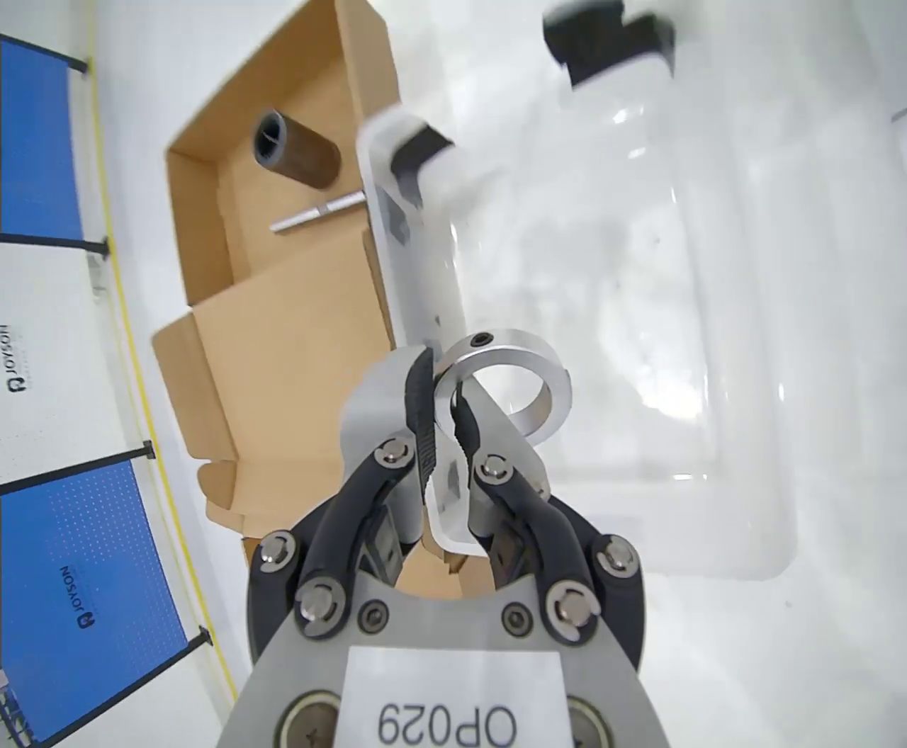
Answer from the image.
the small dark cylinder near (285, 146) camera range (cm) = 29.8
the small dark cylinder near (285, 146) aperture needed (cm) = 5.0
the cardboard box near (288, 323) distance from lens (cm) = 33.9
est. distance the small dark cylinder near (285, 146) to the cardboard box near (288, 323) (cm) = 16.0
